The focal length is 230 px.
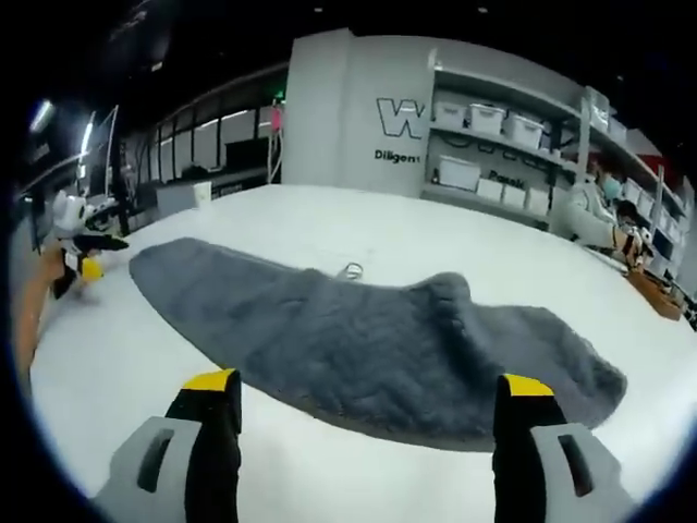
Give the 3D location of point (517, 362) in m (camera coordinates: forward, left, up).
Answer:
(0.175, -0.153, -0.088)

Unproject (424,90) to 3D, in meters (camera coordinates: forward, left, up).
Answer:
(1.865, -0.688, 1.965)

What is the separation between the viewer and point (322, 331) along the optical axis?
0.668 feet

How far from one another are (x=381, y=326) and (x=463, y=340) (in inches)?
3.03

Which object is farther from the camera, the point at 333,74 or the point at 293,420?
the point at 333,74

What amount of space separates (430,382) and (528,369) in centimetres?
10.9

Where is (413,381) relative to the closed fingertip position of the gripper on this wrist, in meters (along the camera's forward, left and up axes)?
(0.031, -0.029, -0.028)

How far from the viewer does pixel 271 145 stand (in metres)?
2.293

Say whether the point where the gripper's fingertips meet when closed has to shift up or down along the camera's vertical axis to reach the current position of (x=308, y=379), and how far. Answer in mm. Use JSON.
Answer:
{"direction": "down", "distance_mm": 26}

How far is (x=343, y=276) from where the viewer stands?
30.8 cm

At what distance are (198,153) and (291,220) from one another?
15.512 ft

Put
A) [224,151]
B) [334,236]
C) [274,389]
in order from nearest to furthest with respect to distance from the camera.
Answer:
1. [274,389]
2. [334,236]
3. [224,151]

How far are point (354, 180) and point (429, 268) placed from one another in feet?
8.031

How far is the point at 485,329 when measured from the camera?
8.17 inches

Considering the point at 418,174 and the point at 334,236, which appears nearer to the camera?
the point at 334,236

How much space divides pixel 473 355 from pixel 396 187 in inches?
100.09

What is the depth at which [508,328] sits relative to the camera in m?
0.220

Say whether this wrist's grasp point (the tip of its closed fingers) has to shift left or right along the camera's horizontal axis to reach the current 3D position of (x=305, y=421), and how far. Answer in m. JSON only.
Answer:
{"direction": "left", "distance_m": 0.050}

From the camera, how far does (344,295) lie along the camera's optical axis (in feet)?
0.838

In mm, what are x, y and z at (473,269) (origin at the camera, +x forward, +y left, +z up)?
(360, -191, 4)

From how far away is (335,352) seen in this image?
0.600ft

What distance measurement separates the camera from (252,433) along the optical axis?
0.116 metres

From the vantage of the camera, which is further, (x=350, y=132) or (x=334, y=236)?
(x=350, y=132)

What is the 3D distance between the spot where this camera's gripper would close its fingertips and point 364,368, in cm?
4.7

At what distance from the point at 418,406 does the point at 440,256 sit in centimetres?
30.2

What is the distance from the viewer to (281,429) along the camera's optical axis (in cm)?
12.3

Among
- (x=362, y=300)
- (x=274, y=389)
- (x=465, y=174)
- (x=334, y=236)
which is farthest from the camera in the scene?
(x=465, y=174)
